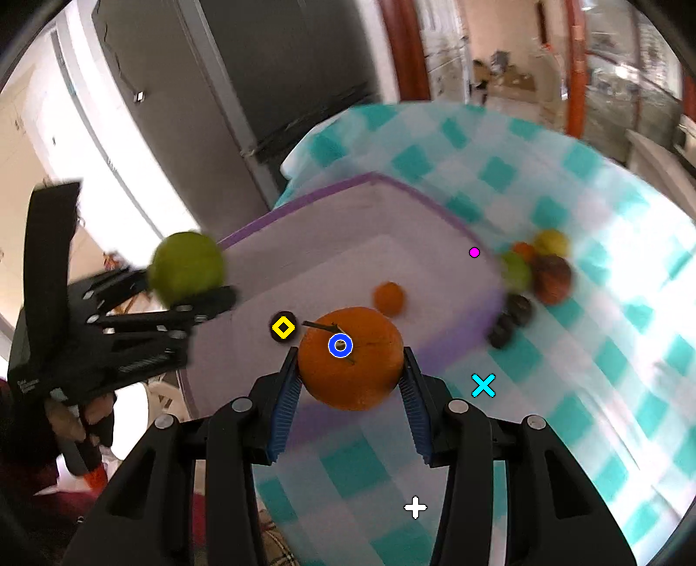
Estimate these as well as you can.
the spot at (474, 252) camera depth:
24.9 cm.
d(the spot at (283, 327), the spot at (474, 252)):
25.1 cm.
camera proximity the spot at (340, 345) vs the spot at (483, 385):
The spot at (340, 345).
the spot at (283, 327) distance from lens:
34.5 cm.
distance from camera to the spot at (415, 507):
20.1 cm.
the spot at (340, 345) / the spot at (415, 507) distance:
23.6 cm.
